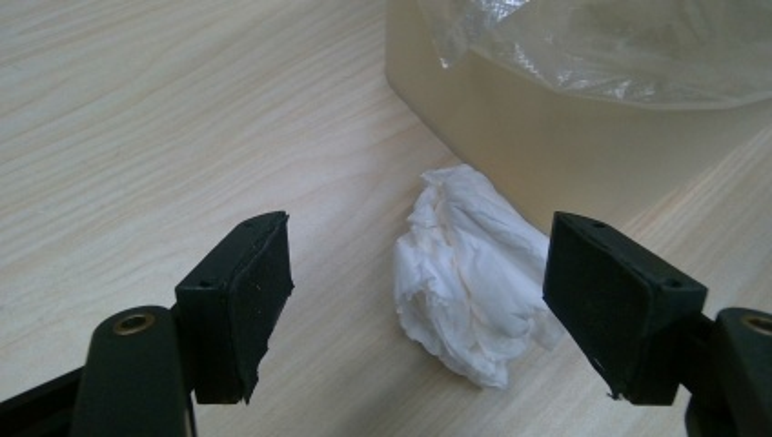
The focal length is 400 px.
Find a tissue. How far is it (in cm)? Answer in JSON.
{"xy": [468, 283], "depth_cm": 12.3}
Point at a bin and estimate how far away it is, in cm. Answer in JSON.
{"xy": [547, 137], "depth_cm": 13.0}
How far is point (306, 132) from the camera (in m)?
0.186
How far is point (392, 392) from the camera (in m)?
0.135
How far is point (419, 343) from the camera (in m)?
0.130
